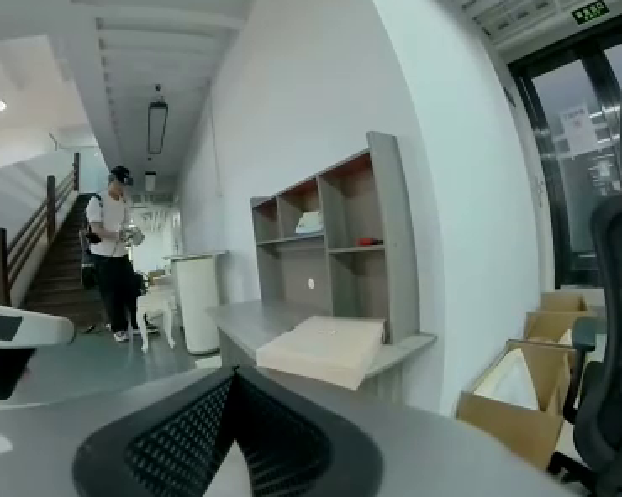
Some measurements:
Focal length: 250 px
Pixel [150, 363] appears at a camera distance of 4.9 ft.
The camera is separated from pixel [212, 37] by 5.5 ft.
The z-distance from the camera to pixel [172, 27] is 4.7 ft.
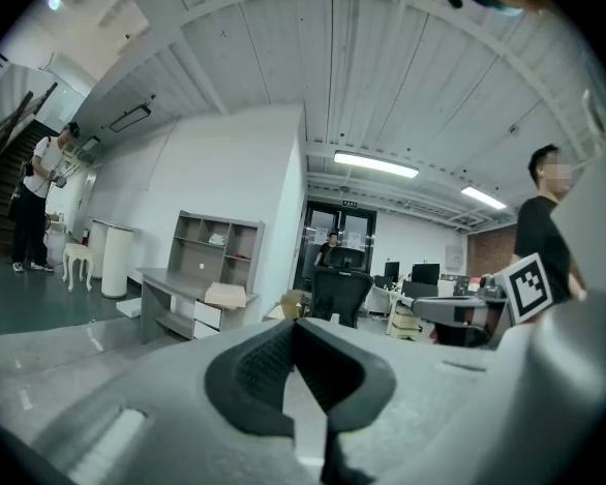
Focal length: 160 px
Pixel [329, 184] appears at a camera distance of 11.4 ft.
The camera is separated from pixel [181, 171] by 4.8 ft.
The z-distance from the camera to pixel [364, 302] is 11.9 ft.
